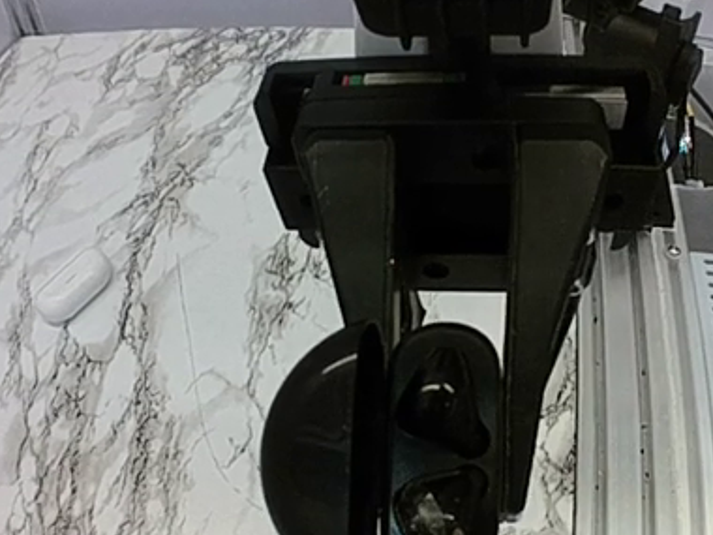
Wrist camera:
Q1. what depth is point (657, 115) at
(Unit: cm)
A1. 13.9

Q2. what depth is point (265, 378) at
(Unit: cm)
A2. 40.0

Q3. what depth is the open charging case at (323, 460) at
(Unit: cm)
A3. 9.5

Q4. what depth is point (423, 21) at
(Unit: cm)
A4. 10.7

